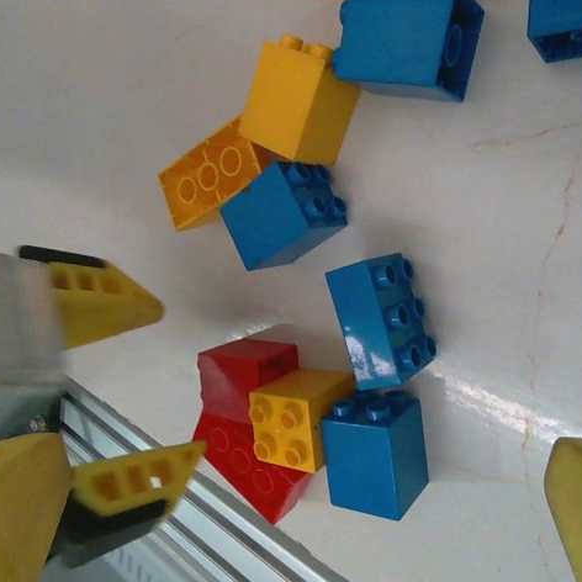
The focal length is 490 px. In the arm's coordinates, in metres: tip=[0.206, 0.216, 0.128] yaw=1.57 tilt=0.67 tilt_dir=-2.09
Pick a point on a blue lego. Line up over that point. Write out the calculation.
Blue lego: at (572, 24)
Going straight down, the gripper lands at: (476, 334)
Error right in the picture ≈ 0.030 m
Error up in the picture ≈ 0.098 m
Picture right, in the arm's axes = (cos(yaw), sin(yaw)) = (cos(1.57), sin(1.57)) = (0.001, 1.000)
Picture up, in the arm's axes = (-sin(yaw), cos(yaw)) = (-1.000, 0.001)
Move = error right · picture right + error up · picture up = 0.030 · (0.001, 1.000) + 0.098 · (-1.000, 0.001) = (-0.098, 0.030) m
Target = tip + move = (0.206, 0.216) + (-0.098, 0.030) = (0.108, 0.246) m
Length of the move = √((-0.098)² + 0.030²) = 0.102 m
Lined up already (within 0.02 m)? 0.102 ≥ 0.02, so no
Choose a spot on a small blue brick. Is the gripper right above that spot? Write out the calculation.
Small blue brick: at (287, 211)
Going straight down, the gripper lands at: (476, 334)
Error right in the picture ≈ -0.068 m
Error up in the picture ≈ 0.047 m
Picture right, in the arm's axes = (cos(yaw), sin(yaw)) = (cos(1.57), sin(1.57)) = (0.001, 1.000)
Picture up, in the arm's axes = (-sin(yaw), cos(yaw)) = (-1.000, 0.001)
Move = error right · picture right + error up · picture up = -0.068 · (0.001, 1.000) + 0.047 · (-1.000, 0.001) = (-0.047, -0.068) m
Target = tip + move = (0.206, 0.216) + (-0.047, -0.068) = (0.159, 0.148) m
Length of the move = √((-0.047)² + (-0.068)²) = 0.083 m
Lined up (within 0.02 m)? 0.083 ≥ 0.02, so no
